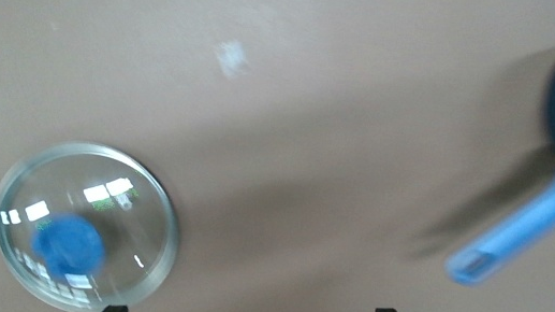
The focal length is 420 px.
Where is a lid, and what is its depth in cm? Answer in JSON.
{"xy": [87, 232], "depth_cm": 37.1}
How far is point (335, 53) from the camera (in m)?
0.40
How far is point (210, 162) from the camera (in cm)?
41.7
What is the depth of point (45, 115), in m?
0.39
